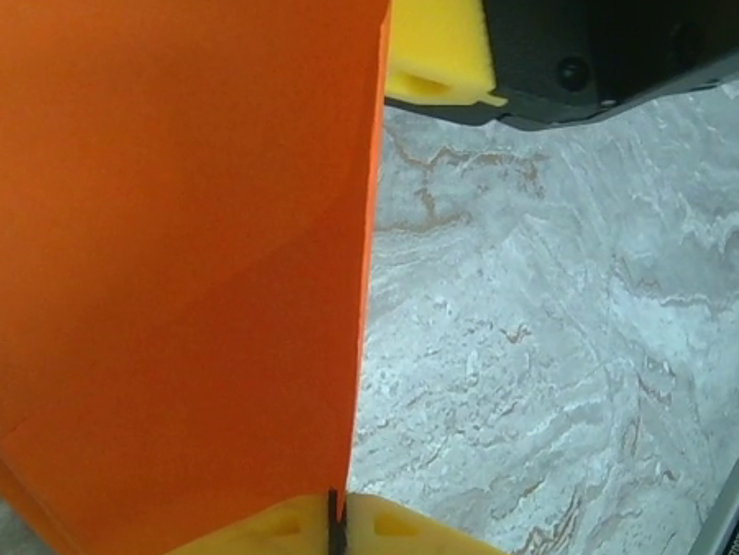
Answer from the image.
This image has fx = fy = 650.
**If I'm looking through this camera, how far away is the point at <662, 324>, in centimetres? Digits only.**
27.0

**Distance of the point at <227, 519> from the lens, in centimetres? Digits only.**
10.1

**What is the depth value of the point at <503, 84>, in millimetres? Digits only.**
105

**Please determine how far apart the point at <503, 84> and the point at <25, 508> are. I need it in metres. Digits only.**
0.098

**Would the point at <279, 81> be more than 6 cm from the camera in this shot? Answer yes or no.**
Yes

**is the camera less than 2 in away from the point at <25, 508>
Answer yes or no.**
No

